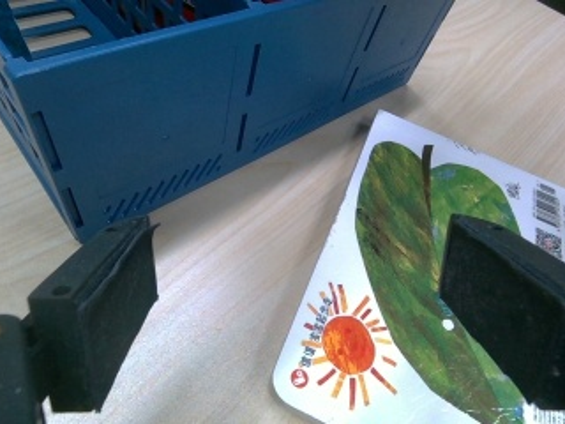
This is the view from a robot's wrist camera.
the flat picture book at (415, 292) observed depth (millimeters)	178
the flat picture book at (415, 292) distance from the surface at (228, 315) (millimeters)	85
less depth (the surface at (159, 255) vs the surface at (341, 394))	surface at (341, 394)
